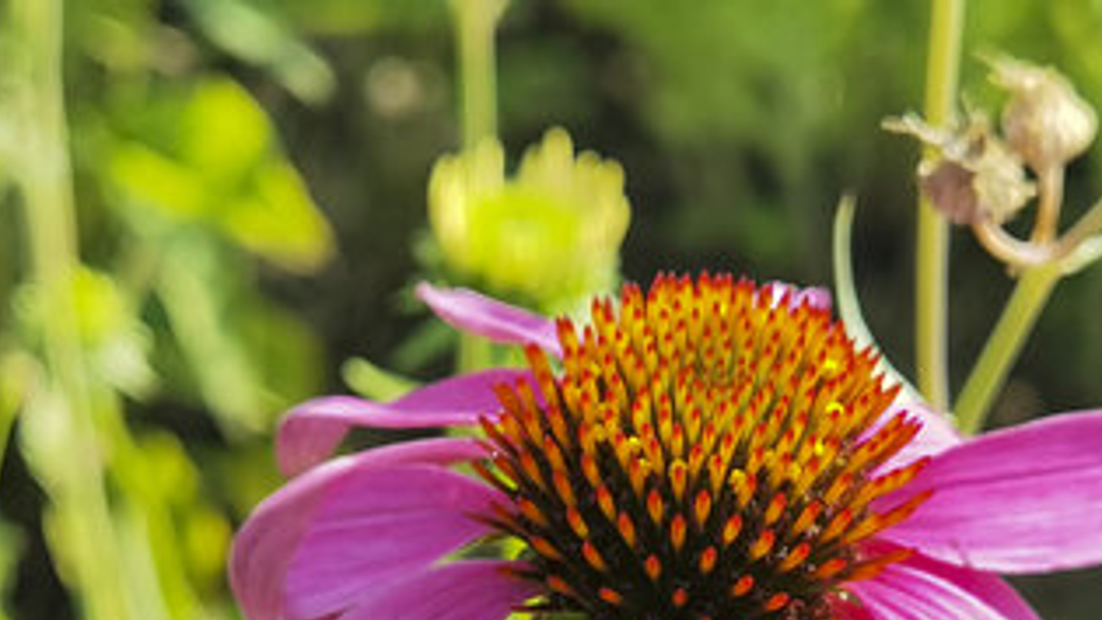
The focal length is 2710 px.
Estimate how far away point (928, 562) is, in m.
0.218
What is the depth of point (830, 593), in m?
0.218
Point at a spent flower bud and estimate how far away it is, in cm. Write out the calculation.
Position in the image: (967, 173)
Edge pixels: (893, 120), (1016, 211)
Size in the image = sqrt((1016 - 893)^2 + (211 - 120)^2) = 153 px
Actual size ≈ 1.2 cm
Depth = focal length * actual size / size in the image = 2710 * 1.2 / 153 = 21.3 cm
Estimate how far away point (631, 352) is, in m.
0.226
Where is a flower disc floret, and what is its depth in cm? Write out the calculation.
Position in the image: (701, 467)
Edge pixels: (505, 495), (914, 432)
Size in the image = sqrt((914 - 505)^2 + (495 - 432)^2) = 414 px
Actual size ≈ 3.4 cm
Depth = focal length * actual size / size in the image = 2710 * 3.4 / 414 = 22.3 cm
